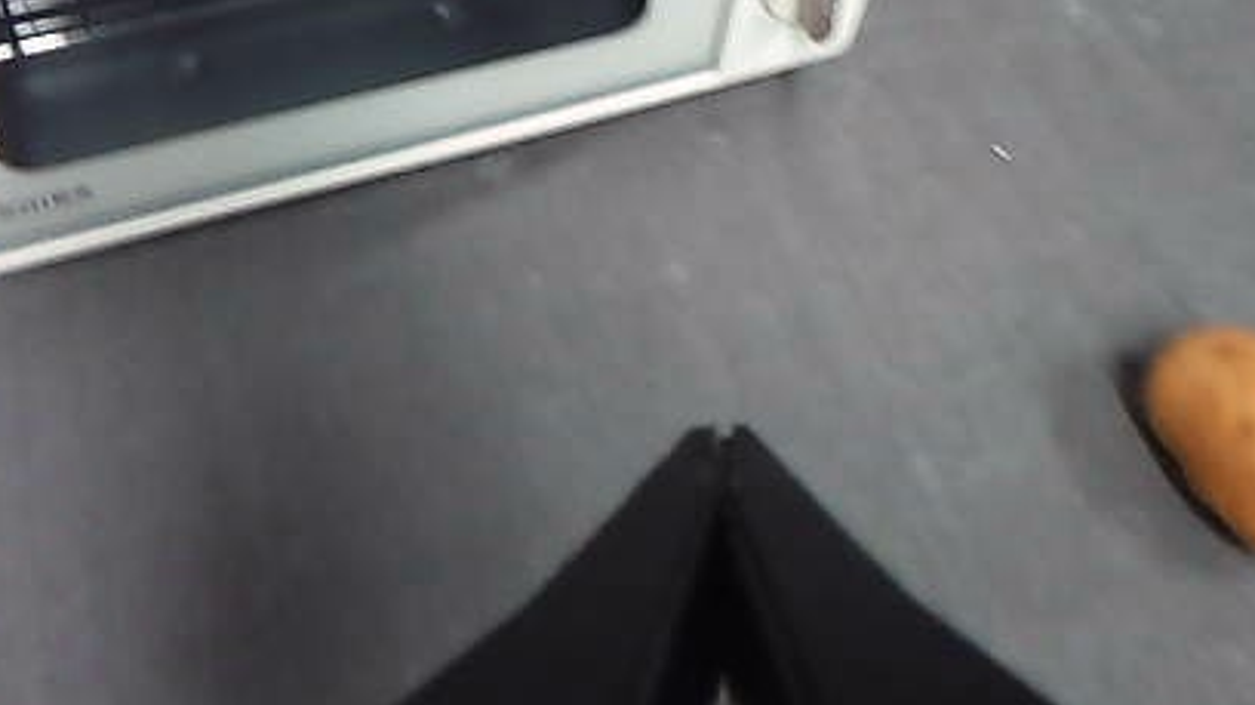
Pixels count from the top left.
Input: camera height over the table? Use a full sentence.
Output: The camera is 46.2 centimetres above the table.
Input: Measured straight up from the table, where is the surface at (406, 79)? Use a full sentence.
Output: Relative to the table, the height of the surface at (406, 79) is 7.1 centimetres.
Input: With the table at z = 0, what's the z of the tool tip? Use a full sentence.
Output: The tool tip's height over the table is 34.6 centimetres.
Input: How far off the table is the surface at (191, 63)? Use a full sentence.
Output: The surface at (191, 63) is 10.6 centimetres above the table.
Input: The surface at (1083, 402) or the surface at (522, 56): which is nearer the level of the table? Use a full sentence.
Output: The one that's lower is the surface at (1083, 402).
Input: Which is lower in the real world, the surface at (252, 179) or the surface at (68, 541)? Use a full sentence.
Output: The one that's lower is the surface at (68, 541).
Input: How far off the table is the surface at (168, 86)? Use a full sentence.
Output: Measured up from the table, the surface at (168, 86) is at 9.8 centimetres.
